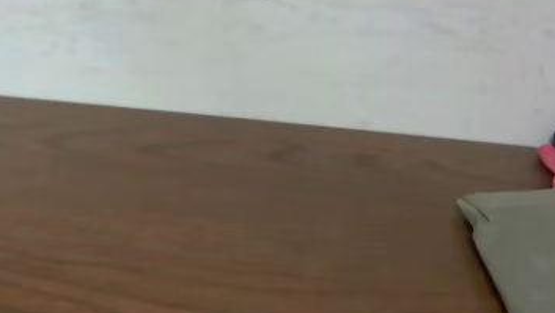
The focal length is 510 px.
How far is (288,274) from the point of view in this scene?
37.3cm

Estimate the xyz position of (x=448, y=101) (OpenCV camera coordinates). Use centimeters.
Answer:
(18.9, -6.0, 60.0)

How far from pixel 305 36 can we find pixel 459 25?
0.520 feet

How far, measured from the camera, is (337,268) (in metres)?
0.388

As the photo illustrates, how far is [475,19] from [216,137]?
0.968 feet

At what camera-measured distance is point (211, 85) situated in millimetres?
585

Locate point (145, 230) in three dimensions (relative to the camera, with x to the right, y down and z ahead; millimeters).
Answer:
(-106, 59, 397)

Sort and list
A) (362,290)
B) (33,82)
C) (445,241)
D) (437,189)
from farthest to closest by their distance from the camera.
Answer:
(33,82)
(437,189)
(445,241)
(362,290)

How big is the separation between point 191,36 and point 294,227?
255 millimetres

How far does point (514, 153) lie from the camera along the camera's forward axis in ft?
2.008

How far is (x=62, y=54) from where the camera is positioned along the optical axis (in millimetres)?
569

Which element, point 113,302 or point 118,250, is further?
point 118,250

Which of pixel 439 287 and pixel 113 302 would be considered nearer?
pixel 113 302

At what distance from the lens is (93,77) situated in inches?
22.91

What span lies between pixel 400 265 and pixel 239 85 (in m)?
0.282

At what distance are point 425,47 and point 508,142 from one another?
0.158 meters

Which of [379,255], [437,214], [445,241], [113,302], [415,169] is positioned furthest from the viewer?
[415,169]

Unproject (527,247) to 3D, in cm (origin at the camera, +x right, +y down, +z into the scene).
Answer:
(18.5, 6.9, 39.9)

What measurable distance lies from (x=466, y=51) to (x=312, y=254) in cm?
30.7

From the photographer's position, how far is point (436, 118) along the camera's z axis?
60.9cm

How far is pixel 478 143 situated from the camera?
624 millimetres

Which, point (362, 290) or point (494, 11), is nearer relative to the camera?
point (362, 290)

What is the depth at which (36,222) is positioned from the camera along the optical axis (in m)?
0.389
